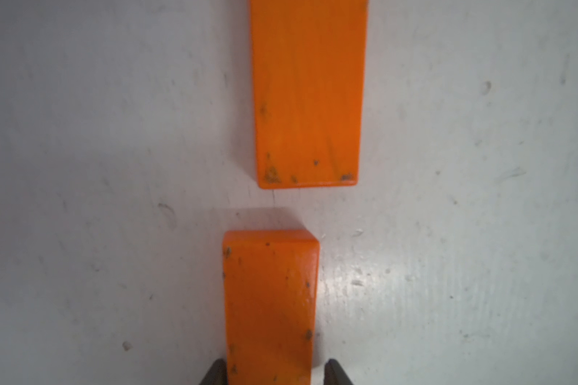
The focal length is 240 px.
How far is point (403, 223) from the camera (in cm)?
8.7
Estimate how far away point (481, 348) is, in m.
0.106
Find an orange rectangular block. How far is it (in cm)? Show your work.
Position in the image: (308, 29)
Edges: (254, 91), (362, 91)
Size in the image = 362 − 254 = 108 px
Real size ≈ 2.8 cm
Distance = focal length × real size ÷ size in the image = 240 × 2.8 ÷ 108 = 6.2 cm
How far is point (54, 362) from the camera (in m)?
0.087
